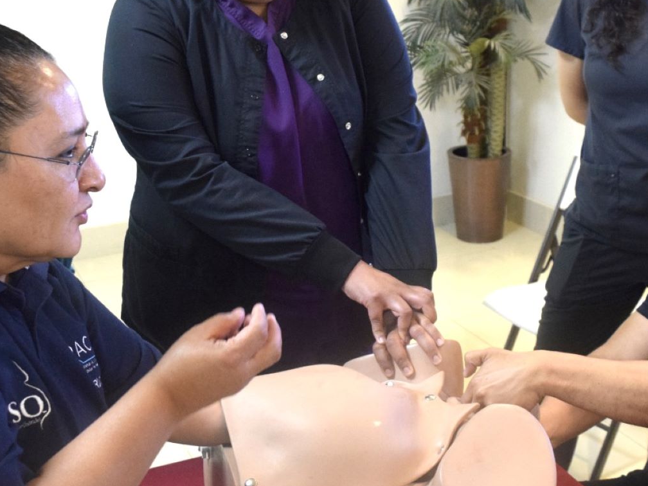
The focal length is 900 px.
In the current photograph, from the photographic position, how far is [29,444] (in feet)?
3.46

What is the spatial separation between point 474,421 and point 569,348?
1.20 metres

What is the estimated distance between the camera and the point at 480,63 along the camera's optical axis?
14.6ft

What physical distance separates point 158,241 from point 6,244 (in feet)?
2.69

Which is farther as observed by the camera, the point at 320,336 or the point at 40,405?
the point at 320,336

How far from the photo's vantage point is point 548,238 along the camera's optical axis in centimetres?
304

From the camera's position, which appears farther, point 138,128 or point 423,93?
point 423,93

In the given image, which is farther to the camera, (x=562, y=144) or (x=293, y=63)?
(x=562, y=144)

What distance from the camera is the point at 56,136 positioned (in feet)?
3.33

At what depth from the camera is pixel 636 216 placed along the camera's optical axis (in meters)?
2.20

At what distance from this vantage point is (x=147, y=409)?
97cm

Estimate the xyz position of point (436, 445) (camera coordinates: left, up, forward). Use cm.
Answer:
(-16, -28, 126)

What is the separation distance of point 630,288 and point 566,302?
161 millimetres

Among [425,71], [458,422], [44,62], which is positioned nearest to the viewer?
[44,62]

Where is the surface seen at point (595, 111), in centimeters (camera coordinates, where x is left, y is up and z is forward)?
(-70, 34, 231)

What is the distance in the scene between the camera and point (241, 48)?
66.7 inches

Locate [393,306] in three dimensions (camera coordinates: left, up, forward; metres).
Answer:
(-0.12, -0.11, 1.56)

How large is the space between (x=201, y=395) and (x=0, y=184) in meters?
0.32

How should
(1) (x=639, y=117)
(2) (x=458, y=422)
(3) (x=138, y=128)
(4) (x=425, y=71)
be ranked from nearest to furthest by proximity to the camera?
(2) (x=458, y=422) < (3) (x=138, y=128) < (1) (x=639, y=117) < (4) (x=425, y=71)

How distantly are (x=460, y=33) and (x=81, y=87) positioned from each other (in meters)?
1.90

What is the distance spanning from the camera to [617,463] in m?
2.85

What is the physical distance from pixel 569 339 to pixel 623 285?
0.67 feet

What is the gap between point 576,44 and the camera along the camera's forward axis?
242cm
